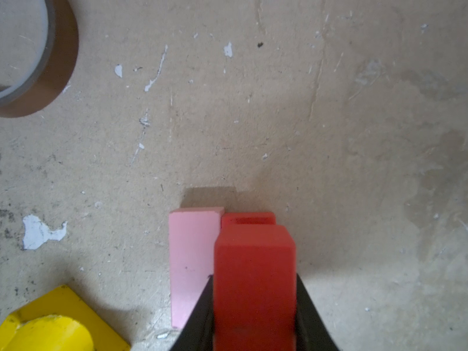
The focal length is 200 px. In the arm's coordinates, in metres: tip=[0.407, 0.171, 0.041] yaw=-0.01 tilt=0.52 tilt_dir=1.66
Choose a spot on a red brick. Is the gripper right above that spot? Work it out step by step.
Red brick: at (254, 258)
Spot straight below the gripper: (248, 287)
Offset right in the picture ≈ 0.004 m
Offset up in the picture ≈ 0.022 m
Picture right, in the arm's axes = (cos(yaw), sin(yaw)) = (cos(-0.01), sin(-0.01)) = (1.000, -0.010)
Picture up, in the arm's axes = (-sin(yaw), cos(yaw)) = (0.010, 1.000)
Move = offset right × picture right + offset up × picture up = 0.004 × (1.000, -0.010) + 0.022 × (0.010, 1.000) = (0.004, 0.022) m
Target = tip + move = (0.407, 0.171) + (0.004, 0.022) = (0.411, 0.193) m
Length of the move = √(0.004² + 0.022²) = 0.022 m
Lined up (within 0.02 m)? 0.022 ≥ 0.02, so no
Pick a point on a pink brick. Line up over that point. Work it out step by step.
Pink brick: at (193, 258)
Spot straight below the gripper: (248, 287)
Offset right in the picture ≈ -0.031 m
Offset up in the picture ≈ 0.009 m
Picture right, in the arm's axes = (cos(yaw), sin(yaw)) = (cos(-0.01), sin(-0.01)) = (1.000, -0.010)
Picture up, in the arm's axes = (-sin(yaw), cos(yaw)) = (0.010, 1.000)
Move = offset right × picture right + offset up × picture up = -0.031 × (1.000, -0.010) + 0.009 × (0.010, 1.000) = (-0.031, 0.009) m
Target = tip + move = (0.407, 0.171) + (-0.031, 0.009) = (0.376, 0.180) m
Length of the move = √((-0.031)² + 0.009²) = 0.032 m
Lined up to begin with (within 0.02 m)? 0.032 ≥ 0.02, so no
